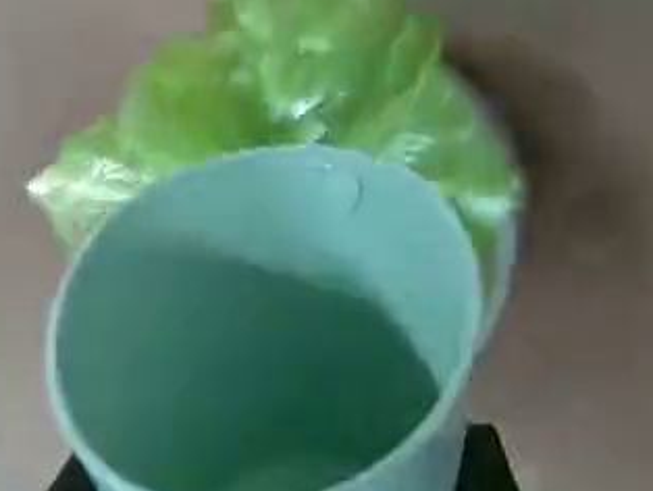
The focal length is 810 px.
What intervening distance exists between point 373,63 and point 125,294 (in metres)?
0.10

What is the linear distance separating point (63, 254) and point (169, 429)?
0.23 meters

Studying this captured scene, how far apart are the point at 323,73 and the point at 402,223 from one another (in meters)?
0.09

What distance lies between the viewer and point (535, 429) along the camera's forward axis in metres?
0.27

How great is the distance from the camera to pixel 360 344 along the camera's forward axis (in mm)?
168

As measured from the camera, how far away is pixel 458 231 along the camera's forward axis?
0.13 m

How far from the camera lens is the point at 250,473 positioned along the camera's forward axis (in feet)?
0.60

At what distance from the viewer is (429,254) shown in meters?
0.14

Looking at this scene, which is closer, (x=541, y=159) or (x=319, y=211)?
(x=319, y=211)

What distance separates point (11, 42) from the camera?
1.208 ft

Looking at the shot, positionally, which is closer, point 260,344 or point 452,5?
point 260,344

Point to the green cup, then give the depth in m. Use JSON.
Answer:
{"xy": [267, 394], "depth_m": 0.178}

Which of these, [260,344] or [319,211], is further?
[260,344]

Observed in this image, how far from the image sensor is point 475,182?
0.662 ft

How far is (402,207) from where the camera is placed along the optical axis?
14.0cm

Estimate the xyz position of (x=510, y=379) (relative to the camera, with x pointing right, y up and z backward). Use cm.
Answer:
(6.1, -4.4, -26.9)

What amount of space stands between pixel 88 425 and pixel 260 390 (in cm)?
4.9

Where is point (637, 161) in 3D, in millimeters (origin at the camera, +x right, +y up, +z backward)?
(91, 25, -232)
